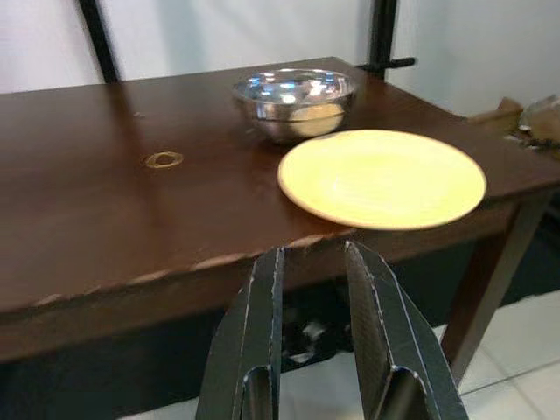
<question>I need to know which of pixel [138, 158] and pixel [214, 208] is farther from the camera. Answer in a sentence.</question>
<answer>That would be pixel [138, 158].</answer>
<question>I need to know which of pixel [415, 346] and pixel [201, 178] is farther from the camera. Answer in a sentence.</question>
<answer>That would be pixel [201, 178].</answer>
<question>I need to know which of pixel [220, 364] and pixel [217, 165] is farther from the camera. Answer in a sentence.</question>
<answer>That would be pixel [217, 165].</answer>
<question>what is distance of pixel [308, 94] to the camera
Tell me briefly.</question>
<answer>519 mm or so.</answer>
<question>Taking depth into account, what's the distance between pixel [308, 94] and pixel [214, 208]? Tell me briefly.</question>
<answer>approx 242 mm</answer>
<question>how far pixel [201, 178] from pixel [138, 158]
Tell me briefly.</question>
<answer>About 114 mm.</answer>
